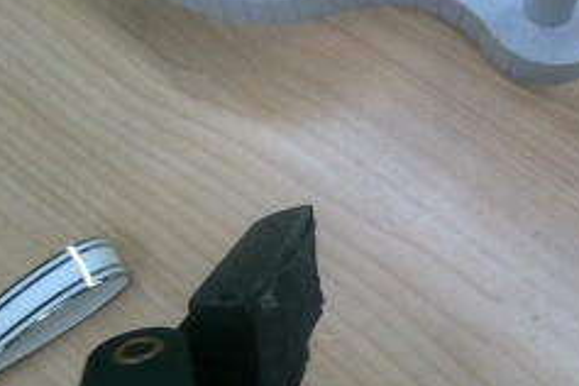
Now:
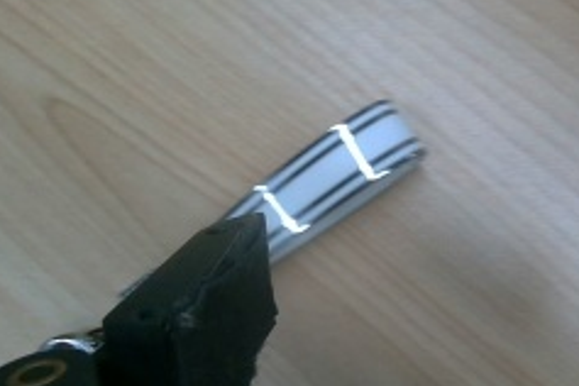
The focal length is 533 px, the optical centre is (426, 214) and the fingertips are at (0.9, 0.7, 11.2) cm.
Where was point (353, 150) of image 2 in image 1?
[79, 263]
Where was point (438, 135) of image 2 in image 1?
[152, 259]
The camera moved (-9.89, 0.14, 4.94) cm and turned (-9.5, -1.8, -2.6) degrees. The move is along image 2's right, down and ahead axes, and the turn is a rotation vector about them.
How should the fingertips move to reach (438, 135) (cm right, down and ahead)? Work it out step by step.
Match in image 1: (152, 259)
Lens distortion: small
With the camera's turn undone = (152, 259) rotated by (9.5, 1.8, 2.6) degrees = (173, 158)
Shift in x = 173 - 438 = -265 px
Pixels from centre = 173 - 426 = -253 px
Depth = (focal length · move right - pixels from centre · move ahead) / shift = (533 · (-9.89) - (-253) · 4.94) / (-265) = (-5271.37 - (-1249.82)) / (-265) = -4021.55 / (-265) = 15.2 cm
Right of the camera = (x - centre x) · depth / focal length = (438 - 426) · 15.2 / 533 = 0.3 cm
Down from the camera = (y - centre y) · depth / focal length = (135 - 214) · 15.2 / 533 = -2.3 cm
Offset = (right, down, depth) - fingertips = (0.3, -2.3, 15.2) - (0.9, 0.7, 11.2) = (-0.6, -3.0, 4.0) cm
Between the fingers? no
